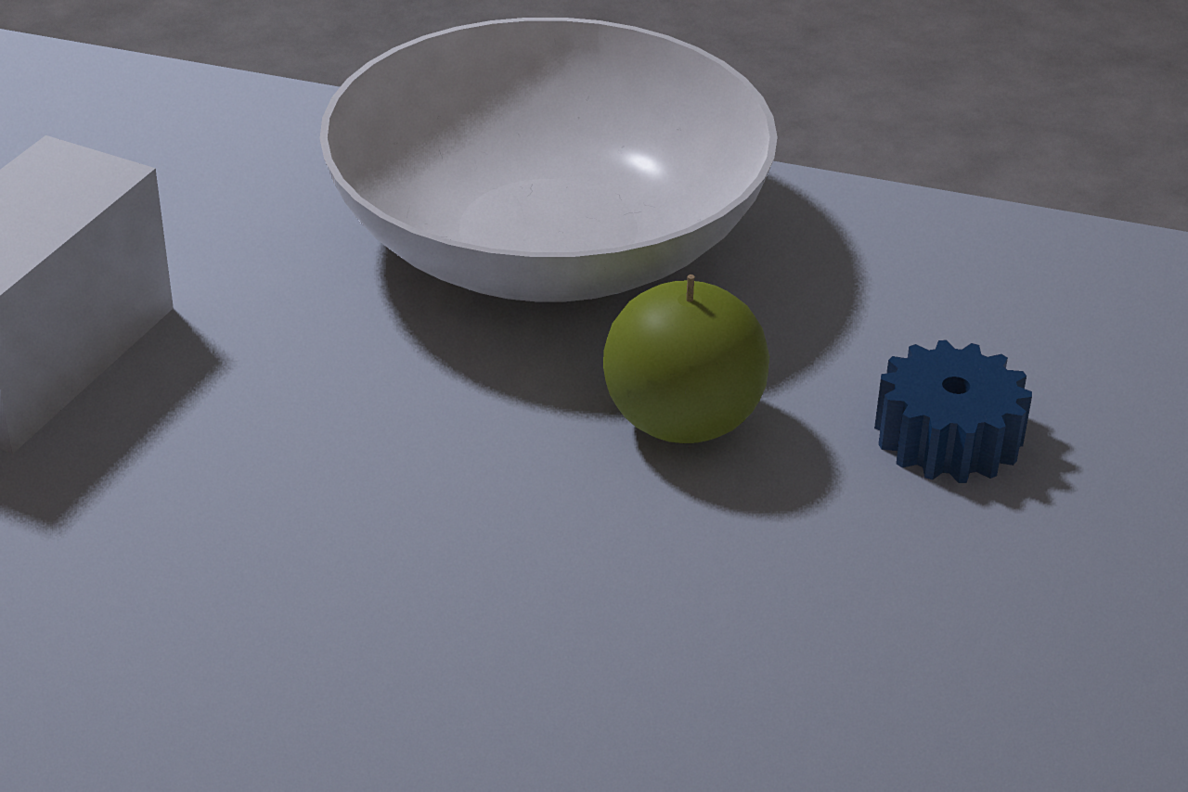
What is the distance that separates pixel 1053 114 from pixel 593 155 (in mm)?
1338

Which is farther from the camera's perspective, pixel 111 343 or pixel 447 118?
pixel 447 118

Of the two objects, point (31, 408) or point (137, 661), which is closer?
point (137, 661)

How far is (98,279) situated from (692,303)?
221mm

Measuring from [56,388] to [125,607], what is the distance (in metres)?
0.112

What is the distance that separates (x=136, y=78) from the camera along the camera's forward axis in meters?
0.991

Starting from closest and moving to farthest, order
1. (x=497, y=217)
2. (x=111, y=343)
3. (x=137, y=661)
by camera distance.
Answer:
(x=137, y=661) < (x=111, y=343) < (x=497, y=217)

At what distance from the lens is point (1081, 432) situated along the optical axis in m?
0.801

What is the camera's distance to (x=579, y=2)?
234.1 centimetres

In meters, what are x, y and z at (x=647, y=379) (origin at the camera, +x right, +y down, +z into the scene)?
(0.019, -0.006, 0.759)

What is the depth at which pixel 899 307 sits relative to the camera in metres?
0.861

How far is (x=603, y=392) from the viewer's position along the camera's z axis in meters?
0.814

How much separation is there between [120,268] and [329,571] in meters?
0.157

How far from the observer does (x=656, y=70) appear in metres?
0.928

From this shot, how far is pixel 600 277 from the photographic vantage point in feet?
2.649

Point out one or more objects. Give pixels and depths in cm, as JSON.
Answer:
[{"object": "gear", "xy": [952, 411], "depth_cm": 77.2}]

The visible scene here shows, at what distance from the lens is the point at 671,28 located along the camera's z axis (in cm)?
229.9

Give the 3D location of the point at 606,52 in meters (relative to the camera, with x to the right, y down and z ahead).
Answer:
(0.005, -0.149, 0.935)
